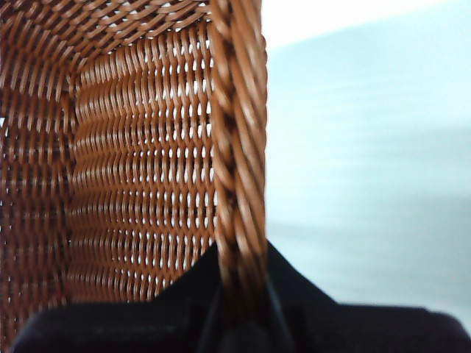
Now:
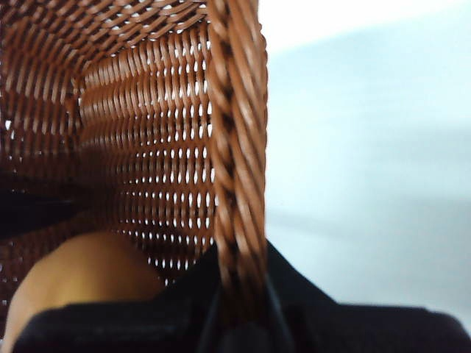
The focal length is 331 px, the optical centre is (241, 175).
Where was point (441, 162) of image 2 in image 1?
[400, 172]
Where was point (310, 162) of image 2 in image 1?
[281, 176]
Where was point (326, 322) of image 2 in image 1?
on the gripper
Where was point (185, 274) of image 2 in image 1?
on the gripper
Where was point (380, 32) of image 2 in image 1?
[341, 51]
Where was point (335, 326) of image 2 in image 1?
on the gripper
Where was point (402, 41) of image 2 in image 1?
[361, 59]
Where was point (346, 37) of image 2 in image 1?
[311, 56]
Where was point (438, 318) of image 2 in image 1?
on the gripper
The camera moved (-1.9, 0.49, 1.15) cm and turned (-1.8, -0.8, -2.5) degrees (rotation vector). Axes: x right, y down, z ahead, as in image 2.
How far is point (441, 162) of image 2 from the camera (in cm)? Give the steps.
In image 1: (400, 172)
Lens distortion: small
Corrected for the turn = (400, 172) rotated by (1.8, 0.8, 2.5) degrees = (406, 169)
Disparity in x = 406 - 441 = -35 px
Pixels from centre = 406 - 241 = 165 px
Depth = (focal length · move right - pixels from centre · move ahead) / disparity = (331 · (-1.9) - 165 · 1.15) / (-35) = (-628.9 - 189.75) / (-35) = -818.65 / (-35) = 23.4 cm
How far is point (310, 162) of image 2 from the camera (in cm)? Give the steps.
In image 1: (281, 176)
Lens distortion: small
Corrected for the turn = (281, 176) rotated by (1.8, 0.8, 2.5) degrees = (286, 167)
Disparity in x = 286 - 310 = -24 px
Pixels from centre = 286 - 241 = 45 px
Depth = (focal length · move right - pixels from centre · move ahead) / disparity = (331 · (-1.9) - 45 · 1.15) / (-24) = (-628.9 - 51.75) / (-24) = -680.65 / (-24) = 28.4 cm
